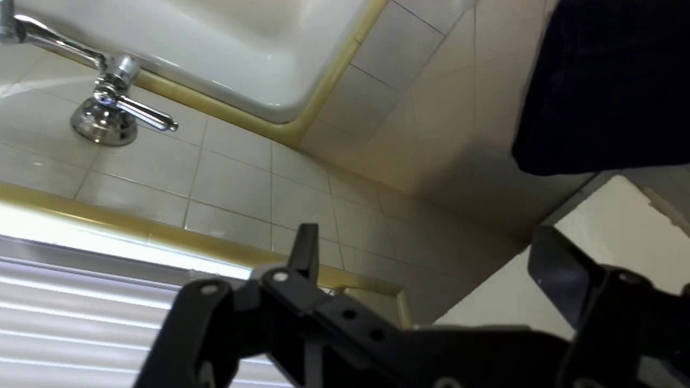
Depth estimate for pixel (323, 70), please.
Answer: 25.0 in
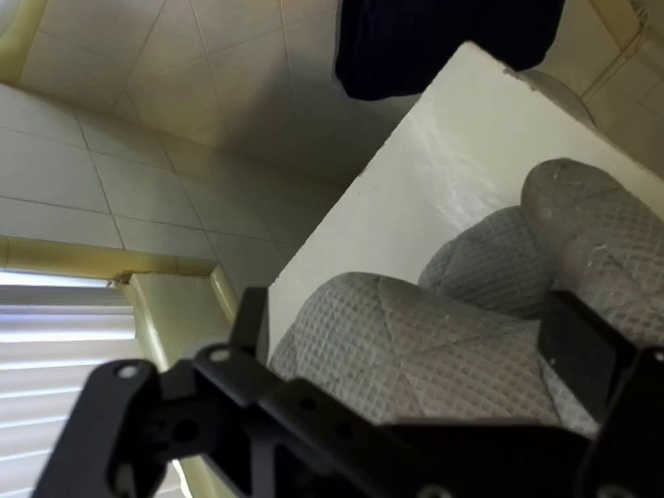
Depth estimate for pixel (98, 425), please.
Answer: 3.5 in
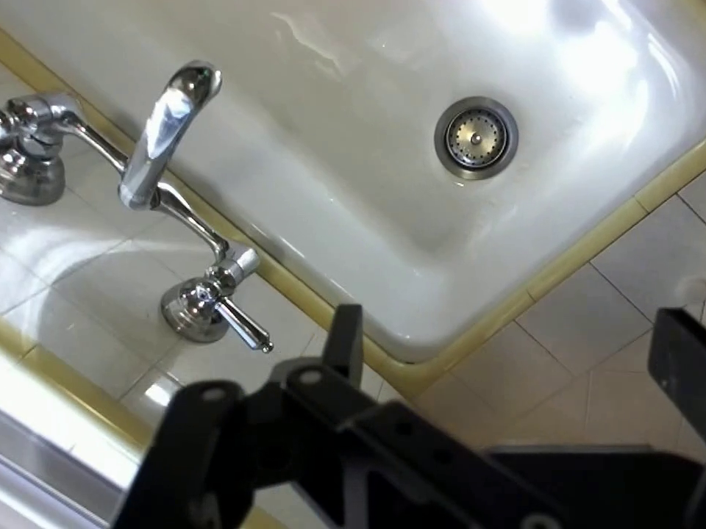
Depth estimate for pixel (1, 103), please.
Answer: 23.8 in
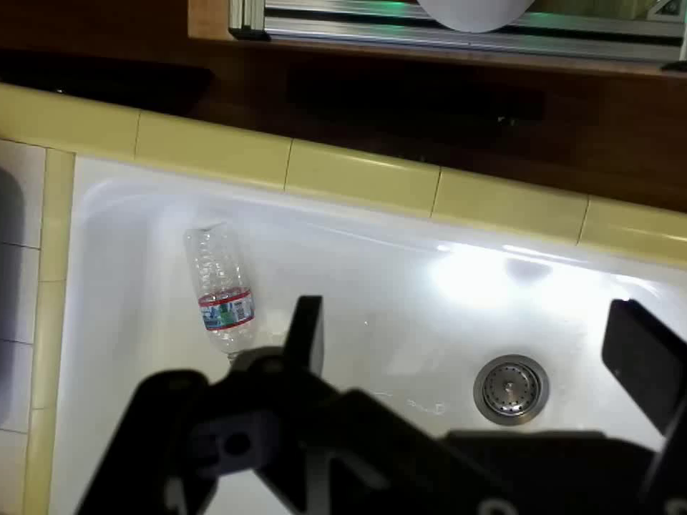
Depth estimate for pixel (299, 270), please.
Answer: 28.4 in
